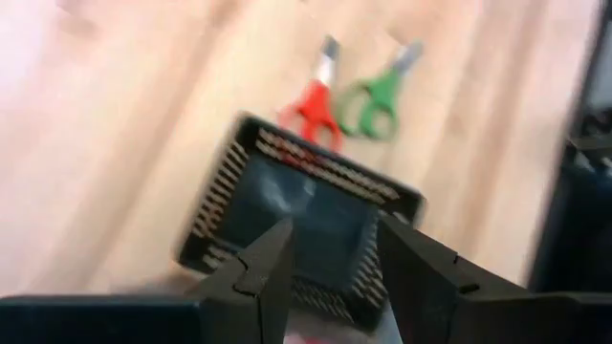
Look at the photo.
The axial distance from the jaws to the orange scissors located at (311, 106) is 18.7 cm.
I need to move sideways to line up with the orange scissors located at (311, 106), and the move is 0.9 cm to the left.
